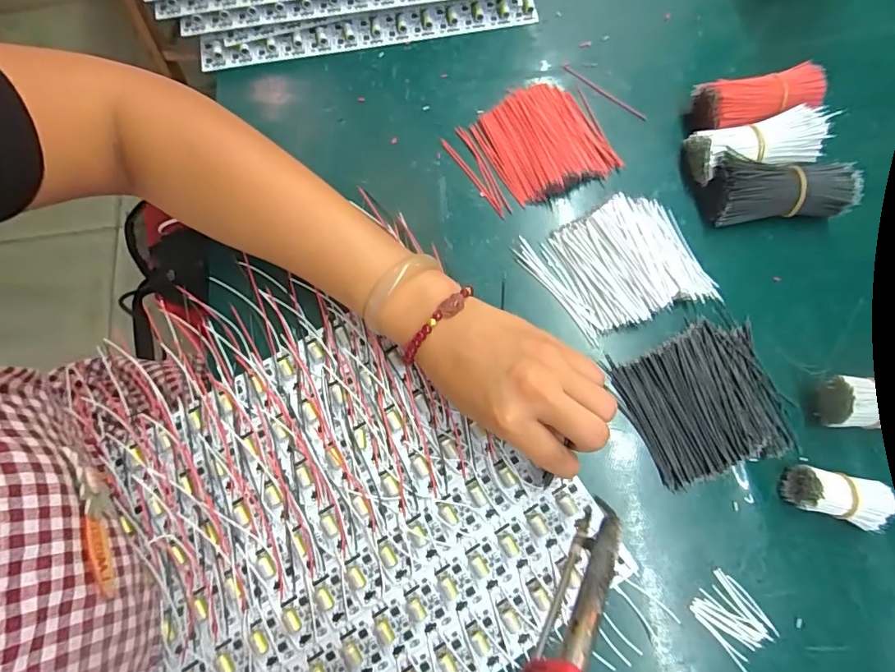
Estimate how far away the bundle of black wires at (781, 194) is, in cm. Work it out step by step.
Opposite edges: (701, 190), (863, 190)
Actual span ~ 11.8 cm
Span in pixels = 863 - 701 = 162 px
Focal length ~ 470 px
Depth = focal length * actual span / span in pixels = 470 * 11.8 / 162 = 34.2 cm
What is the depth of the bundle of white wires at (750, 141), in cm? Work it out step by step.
Opposite edges: (681, 147), (837, 113)
Actual span ~ 11.8 cm
Span in pixels = sqrt((837 - 681)**2 + (147 - 113)**2) = 160 px
Depth = focal length * actual span / span in pixels = 470 * 11.8 / 160 = 34.7 cm
